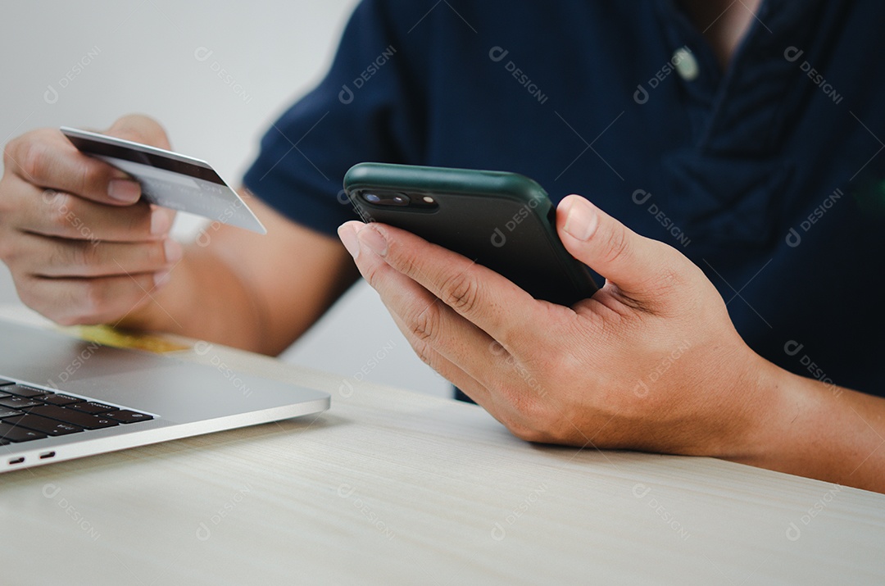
is the smartphone at (475, 221) further away than 0.91 meters from cam
Return JSON.
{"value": false}

Checking: how far is the silver credit card at (169, 178) from my camera right now in meters? Round it. Return JSON.
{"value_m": 0.49}

What's the spatial distance between the smartphone at (475, 221) and the silver credit card at (169, 178) in meters? Round it. Return JSON.
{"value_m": 0.17}

